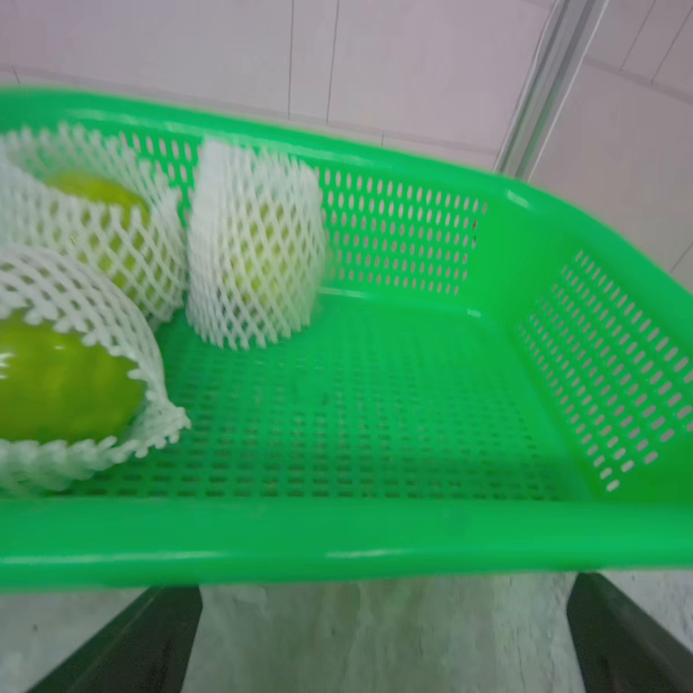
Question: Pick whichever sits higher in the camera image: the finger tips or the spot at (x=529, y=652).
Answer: the finger tips

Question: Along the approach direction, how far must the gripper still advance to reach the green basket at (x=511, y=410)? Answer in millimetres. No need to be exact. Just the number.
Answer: 146

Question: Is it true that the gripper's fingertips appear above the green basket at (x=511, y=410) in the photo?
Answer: no

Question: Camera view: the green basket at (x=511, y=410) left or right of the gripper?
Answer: right

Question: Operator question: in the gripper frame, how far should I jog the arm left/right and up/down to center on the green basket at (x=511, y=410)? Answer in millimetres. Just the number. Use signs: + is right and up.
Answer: 80, -45

